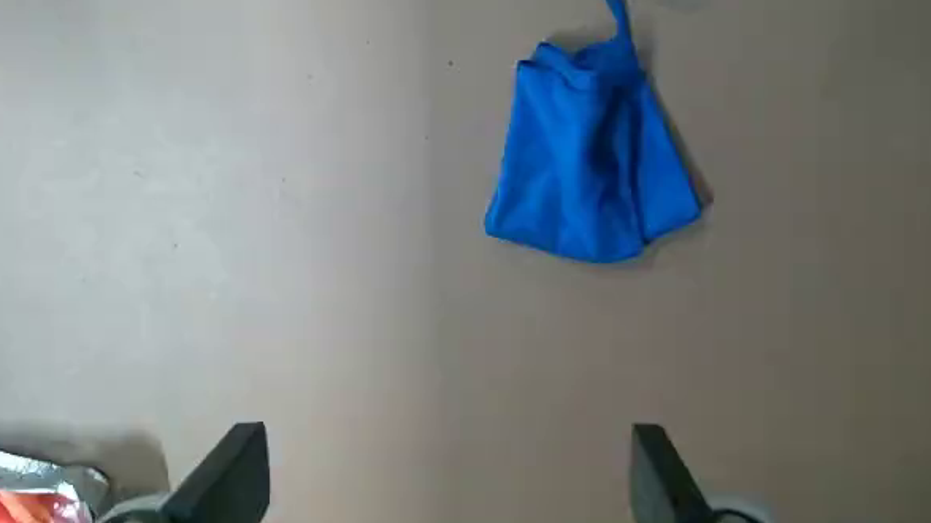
In the gripper's camera frame, the direction toward the dishcloth near (589, 157) is up.
